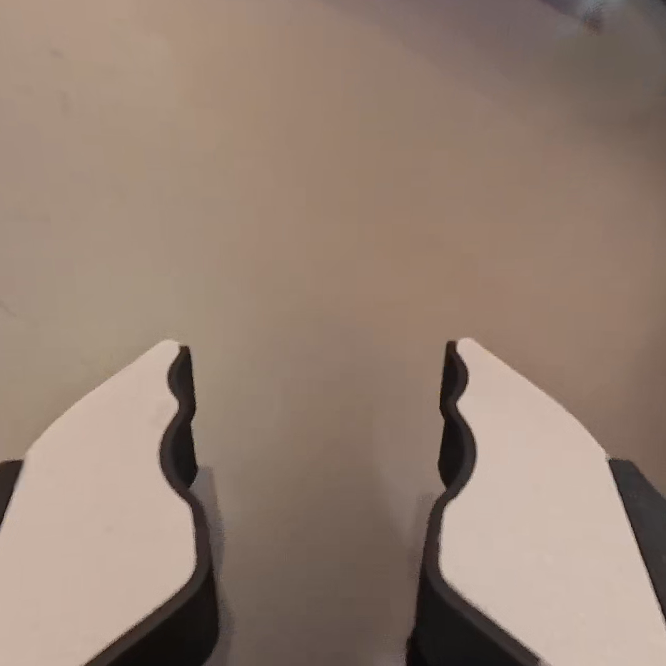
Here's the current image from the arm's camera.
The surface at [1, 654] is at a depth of 5.9 cm.
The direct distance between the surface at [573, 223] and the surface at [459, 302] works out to 7.2 cm.
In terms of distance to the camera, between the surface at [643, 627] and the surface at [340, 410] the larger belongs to the surface at [340, 410].
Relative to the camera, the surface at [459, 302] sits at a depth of 21.9 cm.
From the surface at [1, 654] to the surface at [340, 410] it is 13.5 cm.
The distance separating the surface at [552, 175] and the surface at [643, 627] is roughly 23.1 cm.
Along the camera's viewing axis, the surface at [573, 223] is 25.1 cm out.
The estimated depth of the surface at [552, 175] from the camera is 26.2 cm.
